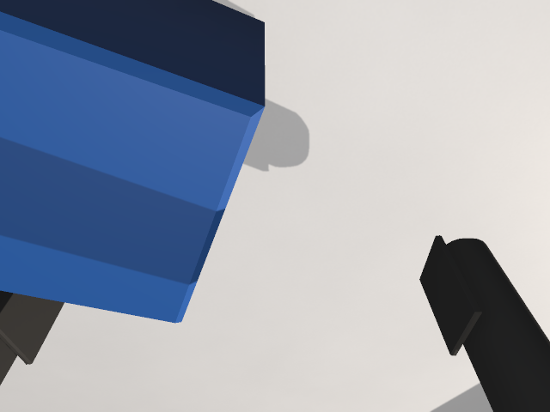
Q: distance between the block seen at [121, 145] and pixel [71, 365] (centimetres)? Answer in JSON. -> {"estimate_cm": 18.2}
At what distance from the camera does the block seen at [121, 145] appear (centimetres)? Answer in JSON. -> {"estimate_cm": 4.6}
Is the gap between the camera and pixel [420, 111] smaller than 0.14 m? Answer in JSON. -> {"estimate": true}
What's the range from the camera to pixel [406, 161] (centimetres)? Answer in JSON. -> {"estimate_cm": 10.8}
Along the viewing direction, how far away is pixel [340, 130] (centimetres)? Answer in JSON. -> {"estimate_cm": 10.1}
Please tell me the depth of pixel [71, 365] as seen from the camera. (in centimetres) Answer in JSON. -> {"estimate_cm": 18.1}
